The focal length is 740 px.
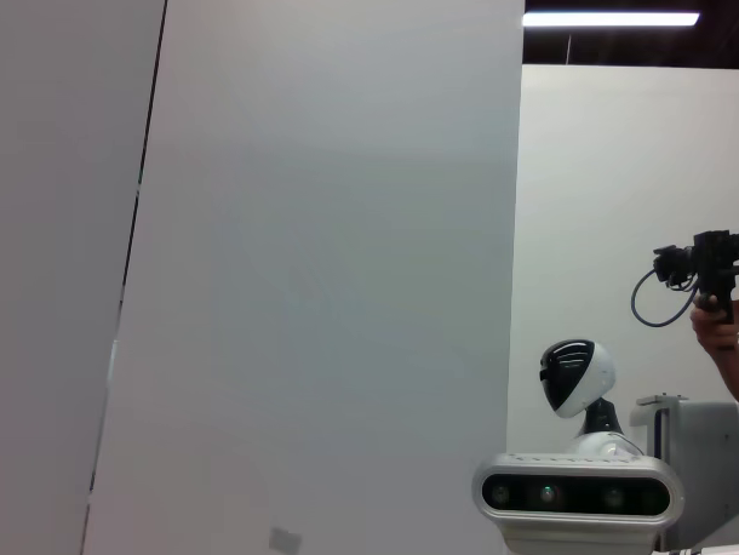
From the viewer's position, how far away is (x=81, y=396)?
0.702 meters

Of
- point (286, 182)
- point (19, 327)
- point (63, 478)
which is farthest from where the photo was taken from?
point (286, 182)

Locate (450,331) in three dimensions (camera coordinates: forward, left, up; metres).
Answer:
(0.730, -0.080, -0.053)

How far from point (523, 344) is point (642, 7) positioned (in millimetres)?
2187

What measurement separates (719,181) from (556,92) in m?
0.732

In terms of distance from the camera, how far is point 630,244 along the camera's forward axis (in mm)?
2905

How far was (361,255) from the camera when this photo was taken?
755 mm

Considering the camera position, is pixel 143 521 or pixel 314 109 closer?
pixel 143 521

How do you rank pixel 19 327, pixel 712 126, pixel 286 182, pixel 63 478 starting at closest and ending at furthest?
pixel 19 327, pixel 63 478, pixel 286 182, pixel 712 126

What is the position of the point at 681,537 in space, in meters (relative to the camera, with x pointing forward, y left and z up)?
(1.757, -0.732, -0.612)

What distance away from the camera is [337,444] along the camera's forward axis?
2.346ft

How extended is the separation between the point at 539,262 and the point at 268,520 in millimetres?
2336

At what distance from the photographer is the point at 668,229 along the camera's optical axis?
2.921m

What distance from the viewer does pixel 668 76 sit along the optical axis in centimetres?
313.2

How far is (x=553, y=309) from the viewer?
9.327ft

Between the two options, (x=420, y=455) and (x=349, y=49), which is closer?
(x=420, y=455)

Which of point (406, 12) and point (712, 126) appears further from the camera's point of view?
point (712, 126)

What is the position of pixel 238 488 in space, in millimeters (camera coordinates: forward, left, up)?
(714, 127, -205)

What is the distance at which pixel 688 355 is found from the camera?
2783mm

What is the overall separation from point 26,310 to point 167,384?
0.578ft

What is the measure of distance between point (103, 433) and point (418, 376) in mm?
319

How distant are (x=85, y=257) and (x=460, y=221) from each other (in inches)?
14.45

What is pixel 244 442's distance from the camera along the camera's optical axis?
0.723 meters
